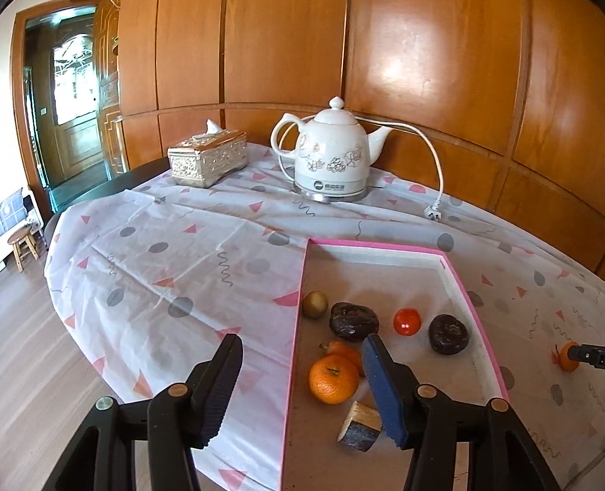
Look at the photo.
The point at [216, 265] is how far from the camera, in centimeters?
about 32.3 centimetres
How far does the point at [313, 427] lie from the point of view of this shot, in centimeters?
about 16.2 centimetres
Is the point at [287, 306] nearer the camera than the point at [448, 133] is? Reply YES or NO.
YES
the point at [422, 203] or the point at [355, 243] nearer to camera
the point at [355, 243]
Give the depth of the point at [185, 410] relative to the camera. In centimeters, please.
about 6.2 centimetres
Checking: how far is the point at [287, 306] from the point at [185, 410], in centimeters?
about 21.0 centimetres
